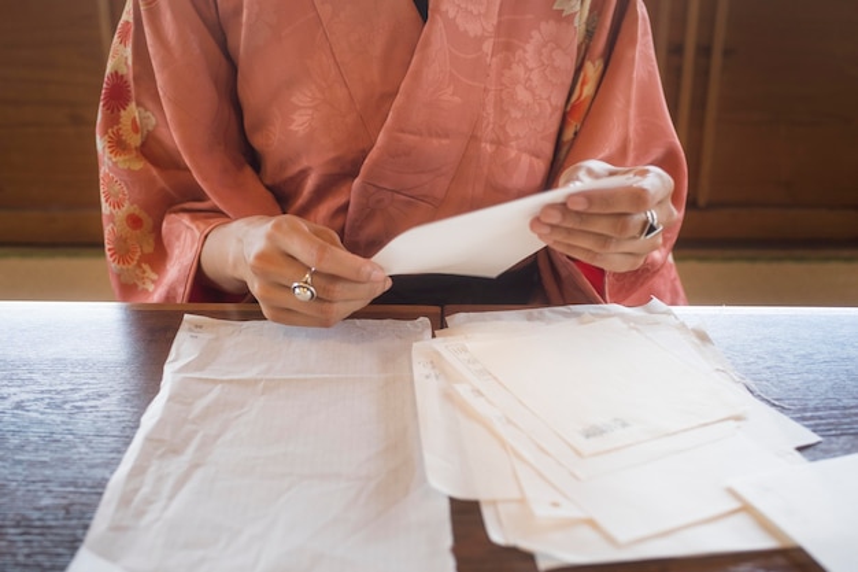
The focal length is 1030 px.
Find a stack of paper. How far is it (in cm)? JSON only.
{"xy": [596, 434], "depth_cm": 72.5}
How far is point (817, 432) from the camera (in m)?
0.750
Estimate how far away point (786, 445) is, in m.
0.726
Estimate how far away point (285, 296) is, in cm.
86.8
